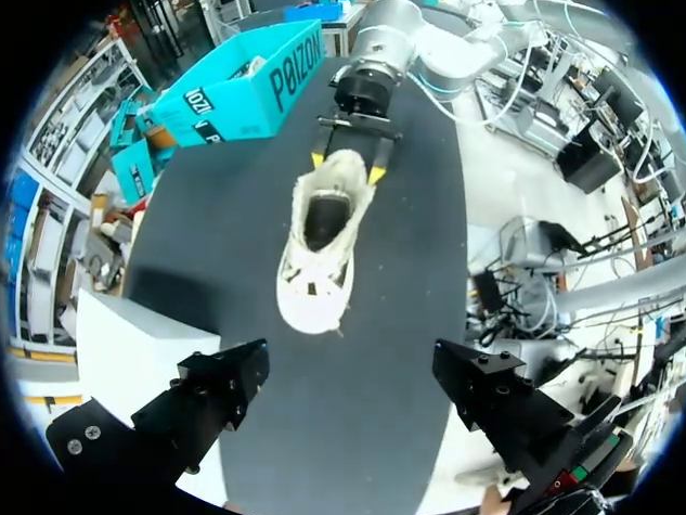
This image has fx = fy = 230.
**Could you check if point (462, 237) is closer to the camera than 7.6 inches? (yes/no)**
no

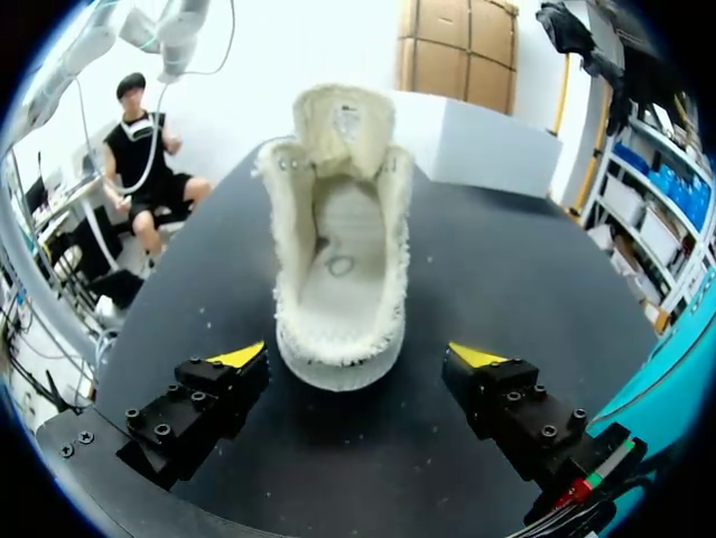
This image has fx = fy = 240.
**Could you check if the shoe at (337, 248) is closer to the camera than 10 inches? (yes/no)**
yes

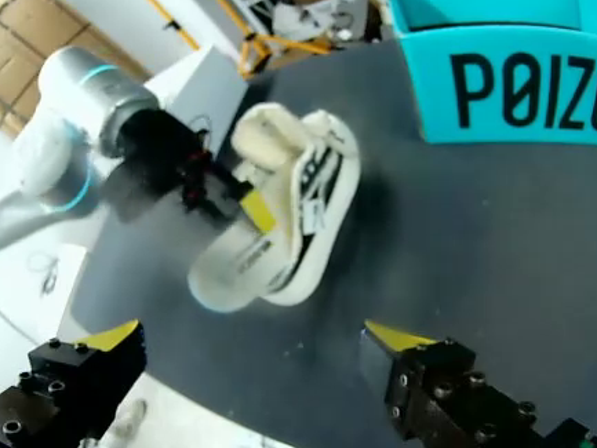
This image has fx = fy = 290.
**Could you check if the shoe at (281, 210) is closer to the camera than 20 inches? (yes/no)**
yes

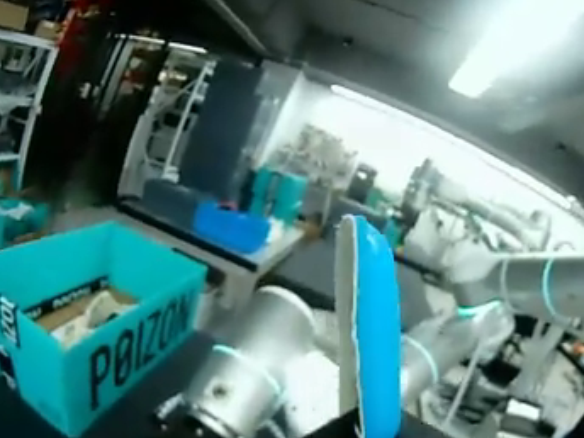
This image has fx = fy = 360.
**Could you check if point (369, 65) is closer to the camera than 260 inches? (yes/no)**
yes

